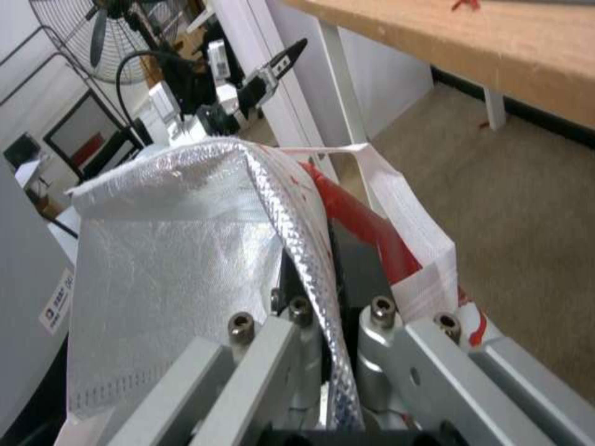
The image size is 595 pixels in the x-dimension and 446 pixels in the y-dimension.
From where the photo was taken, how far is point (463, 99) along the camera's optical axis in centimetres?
135.0

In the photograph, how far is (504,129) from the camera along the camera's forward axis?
3.723 feet

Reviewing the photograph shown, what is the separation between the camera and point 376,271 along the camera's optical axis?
11.2 centimetres

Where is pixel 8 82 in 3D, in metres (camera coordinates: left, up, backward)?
(2.709, 1.014, -2.776)

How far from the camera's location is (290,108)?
4.333 feet

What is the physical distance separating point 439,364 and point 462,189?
3.867ft

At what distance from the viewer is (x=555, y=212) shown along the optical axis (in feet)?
2.863

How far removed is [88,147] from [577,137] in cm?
284.0

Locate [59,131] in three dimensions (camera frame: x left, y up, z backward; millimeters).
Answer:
(1750, 526, -2164)

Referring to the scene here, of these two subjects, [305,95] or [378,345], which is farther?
[305,95]

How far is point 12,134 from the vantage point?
114.18 inches

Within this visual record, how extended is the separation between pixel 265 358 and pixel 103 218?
14.8 cm

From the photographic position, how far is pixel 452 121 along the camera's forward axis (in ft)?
4.321

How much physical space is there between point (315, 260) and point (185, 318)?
0.391 feet

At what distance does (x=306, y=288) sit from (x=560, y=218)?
1.069m

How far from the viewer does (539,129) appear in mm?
1053

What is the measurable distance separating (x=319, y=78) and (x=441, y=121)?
0.582 meters

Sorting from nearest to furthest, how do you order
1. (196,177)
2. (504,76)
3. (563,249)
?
(196,177), (504,76), (563,249)

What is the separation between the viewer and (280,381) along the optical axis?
7.6cm

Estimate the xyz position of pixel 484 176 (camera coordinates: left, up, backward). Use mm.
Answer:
(-669, 134, -1072)

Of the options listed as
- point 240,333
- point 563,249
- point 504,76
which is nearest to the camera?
point 240,333

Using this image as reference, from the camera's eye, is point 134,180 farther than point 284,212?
Yes

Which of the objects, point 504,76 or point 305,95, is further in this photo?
point 305,95
